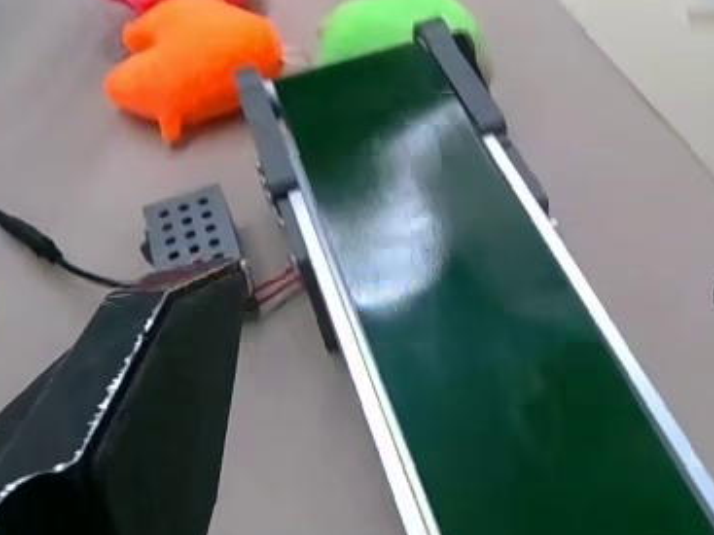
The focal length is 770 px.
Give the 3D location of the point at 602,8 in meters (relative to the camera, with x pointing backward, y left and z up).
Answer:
(-0.475, -0.157, 0.166)

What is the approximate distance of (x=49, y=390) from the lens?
6.8cm

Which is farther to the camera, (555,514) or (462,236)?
(462,236)

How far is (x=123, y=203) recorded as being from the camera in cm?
41.7

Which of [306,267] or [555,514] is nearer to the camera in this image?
[555,514]

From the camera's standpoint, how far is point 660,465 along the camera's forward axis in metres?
0.23

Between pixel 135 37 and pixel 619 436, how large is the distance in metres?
0.36

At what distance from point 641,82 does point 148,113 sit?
11.01 inches

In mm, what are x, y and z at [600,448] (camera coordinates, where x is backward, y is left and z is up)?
(-235, -76, -57)

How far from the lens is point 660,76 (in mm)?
429

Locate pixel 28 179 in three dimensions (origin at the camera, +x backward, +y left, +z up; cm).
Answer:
(-43.8, 18.0, 4.8)

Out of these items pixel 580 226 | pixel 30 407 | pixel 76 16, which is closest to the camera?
pixel 30 407

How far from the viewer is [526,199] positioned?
0.999 ft

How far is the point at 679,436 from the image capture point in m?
0.23

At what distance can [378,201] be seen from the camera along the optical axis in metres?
0.31

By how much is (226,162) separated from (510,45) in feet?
0.61

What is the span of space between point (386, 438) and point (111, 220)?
0.23 metres

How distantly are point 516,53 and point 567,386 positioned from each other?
26.9 cm

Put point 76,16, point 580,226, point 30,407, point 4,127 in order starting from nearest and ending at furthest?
point 30,407 → point 580,226 → point 4,127 → point 76,16

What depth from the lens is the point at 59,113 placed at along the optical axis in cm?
47.3

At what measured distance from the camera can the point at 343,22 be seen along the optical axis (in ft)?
1.40

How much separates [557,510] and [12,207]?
33.2 cm

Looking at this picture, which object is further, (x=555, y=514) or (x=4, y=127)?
(x=4, y=127)
